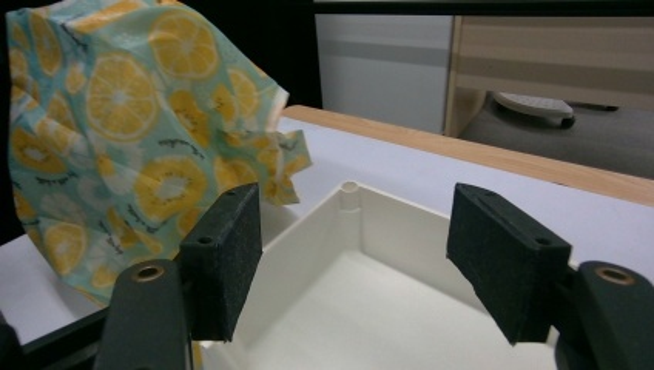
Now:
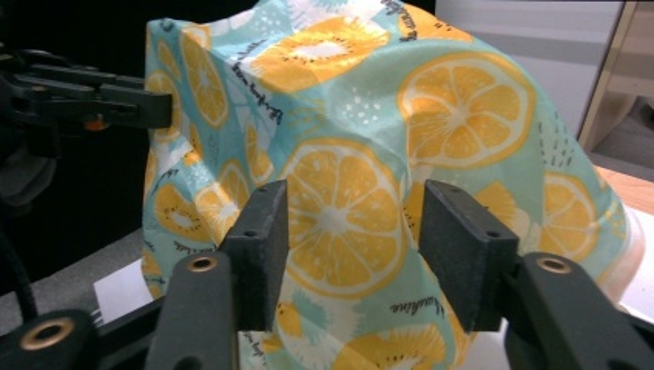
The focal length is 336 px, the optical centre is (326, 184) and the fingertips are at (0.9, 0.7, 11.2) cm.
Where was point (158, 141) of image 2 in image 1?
[11, 102]
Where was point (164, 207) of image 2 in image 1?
[18, 146]
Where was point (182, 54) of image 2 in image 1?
[31, 28]
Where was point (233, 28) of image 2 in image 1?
[64, 7]
